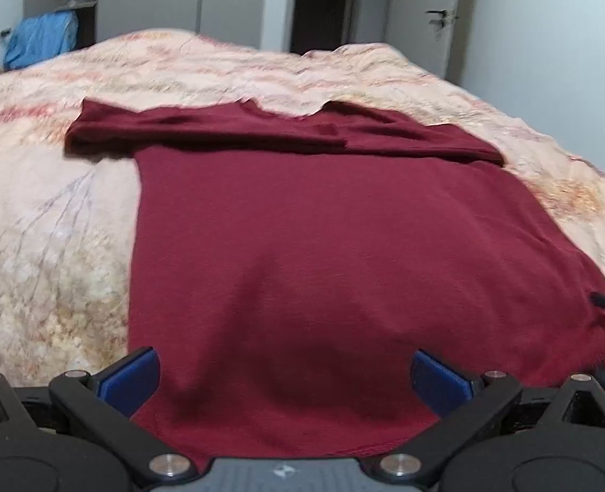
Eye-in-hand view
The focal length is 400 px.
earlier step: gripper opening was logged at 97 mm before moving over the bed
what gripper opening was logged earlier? 97 mm
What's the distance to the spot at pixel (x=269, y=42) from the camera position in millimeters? 2722 millimeters.
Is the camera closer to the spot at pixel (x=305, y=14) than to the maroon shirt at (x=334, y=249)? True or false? False.
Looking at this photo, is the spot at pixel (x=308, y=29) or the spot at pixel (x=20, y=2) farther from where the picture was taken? The spot at pixel (x=308, y=29).
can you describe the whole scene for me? a dark red long-sleeved top is laid out on a bed with a pale, floral-looking cover, its sleeves folded across the top. black gripper parts with blue pads show along the bottom edge. in the background there are pale walls, a door with a dark handle and something blue at the far left.
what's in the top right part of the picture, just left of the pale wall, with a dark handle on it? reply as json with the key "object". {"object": "door"}
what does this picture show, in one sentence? a gripper's view of a maroon long-sleeved top spread out on a bed with a patterned cover.
